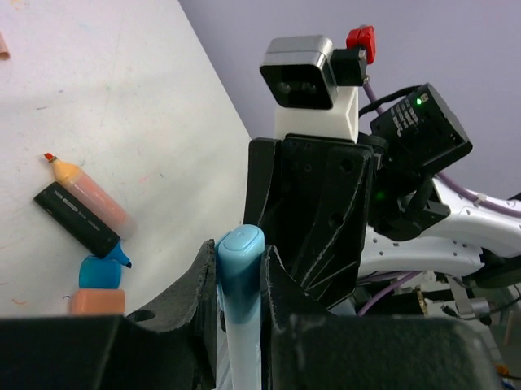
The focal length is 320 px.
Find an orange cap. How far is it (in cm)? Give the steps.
Location: (96, 301)
Endpoints: (70, 301), (124, 301)
Span in the image = 124 − 70 = 54 px
Physical span ≈ 4.1 cm
Distance = focal length × physical span ÷ span in the image = 320 × 4.1 ÷ 54 = 24.3 cm
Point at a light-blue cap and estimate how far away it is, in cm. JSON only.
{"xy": [240, 260], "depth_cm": 12.8}
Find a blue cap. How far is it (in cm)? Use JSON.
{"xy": [100, 272], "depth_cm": 26.9}
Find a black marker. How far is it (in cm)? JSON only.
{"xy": [74, 222], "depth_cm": 26.2}
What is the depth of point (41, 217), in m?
0.252
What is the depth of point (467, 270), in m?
0.413
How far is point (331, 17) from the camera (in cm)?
57.4
